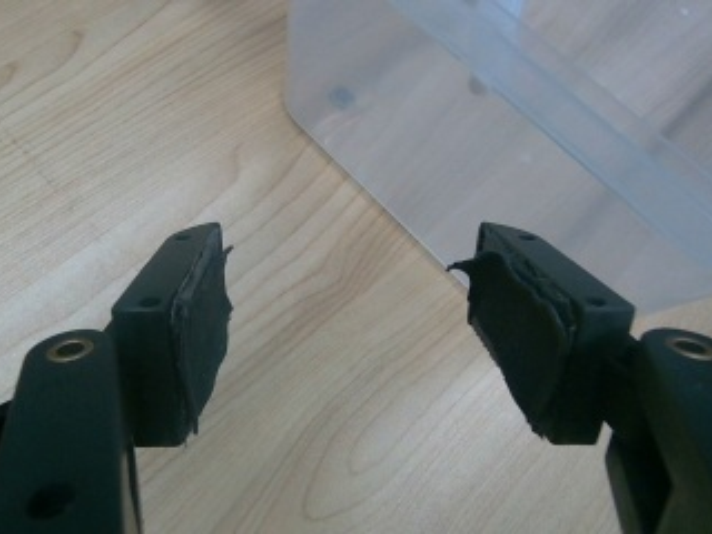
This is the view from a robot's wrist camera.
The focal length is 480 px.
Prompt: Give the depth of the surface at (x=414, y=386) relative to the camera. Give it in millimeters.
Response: 187 millimeters

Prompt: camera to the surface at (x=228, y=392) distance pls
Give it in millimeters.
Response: 172 millimeters

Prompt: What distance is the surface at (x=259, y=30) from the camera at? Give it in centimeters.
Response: 23.6 centimeters

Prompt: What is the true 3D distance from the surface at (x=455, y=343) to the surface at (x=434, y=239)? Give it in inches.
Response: 1.7 inches

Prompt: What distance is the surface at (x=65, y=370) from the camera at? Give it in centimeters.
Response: 6.4 centimeters

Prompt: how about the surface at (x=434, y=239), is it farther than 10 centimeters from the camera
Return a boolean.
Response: True

